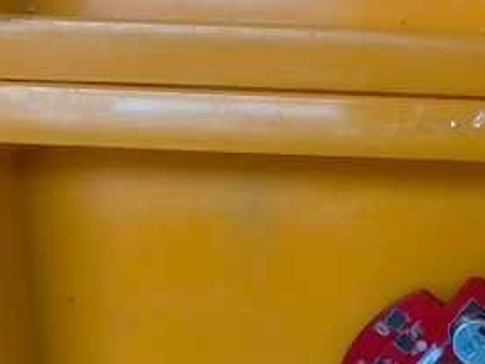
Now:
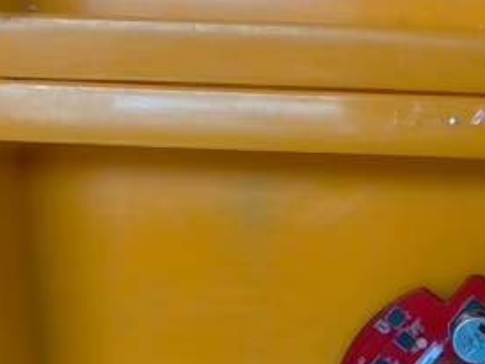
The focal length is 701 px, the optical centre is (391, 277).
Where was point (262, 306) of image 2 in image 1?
[261, 308]
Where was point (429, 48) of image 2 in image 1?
[430, 51]
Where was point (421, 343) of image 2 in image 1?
[421, 346]
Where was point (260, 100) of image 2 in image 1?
[260, 102]
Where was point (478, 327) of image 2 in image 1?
[478, 330]
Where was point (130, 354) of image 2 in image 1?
[129, 356]
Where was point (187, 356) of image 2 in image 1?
[186, 358]
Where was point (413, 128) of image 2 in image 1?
[413, 131]
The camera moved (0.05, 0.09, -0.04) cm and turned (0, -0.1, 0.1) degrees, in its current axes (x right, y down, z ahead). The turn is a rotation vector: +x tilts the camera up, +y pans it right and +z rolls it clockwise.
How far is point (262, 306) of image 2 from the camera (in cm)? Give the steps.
Match in image 1: (261, 308)
Lens distortion: small
Without the rotation = (261, 308) rotated by (0, 0.1, -0.1) degrees = (262, 308)
Parallax in y = 308 - 306 = 2 px, too small to triangulate
Estimated depth ≈ 25.3 cm
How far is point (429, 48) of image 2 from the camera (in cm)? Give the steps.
Match in image 1: (430, 51)
Lens distortion: small
Without the rotation = (430, 51) rotated by (0, 0.1, -0.1) degrees = (431, 51)
Parallax in y = 51 - 48 = 3 px, too small to triangulate
Estimated depth ≈ 17.1 cm
